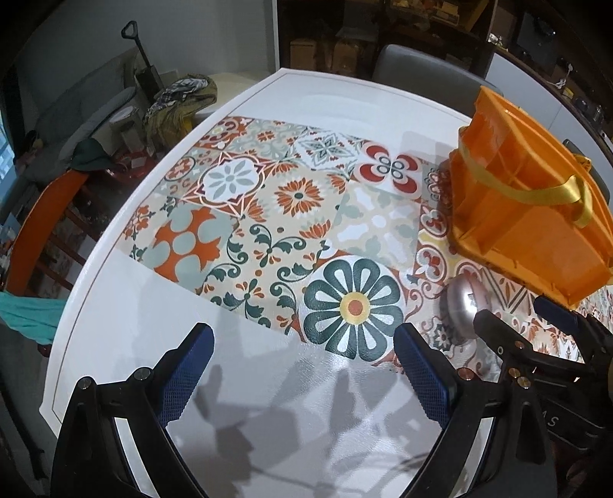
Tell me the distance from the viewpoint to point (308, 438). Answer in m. I'd say 0.150 metres.
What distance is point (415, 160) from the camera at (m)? Around 0.298 metres.
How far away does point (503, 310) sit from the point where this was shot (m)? Estimated at 0.193 metres.
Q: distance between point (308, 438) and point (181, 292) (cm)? It comes to 17.5 centimetres.
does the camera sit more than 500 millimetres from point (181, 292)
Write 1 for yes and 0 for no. 0
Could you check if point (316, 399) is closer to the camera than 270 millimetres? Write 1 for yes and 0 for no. 1
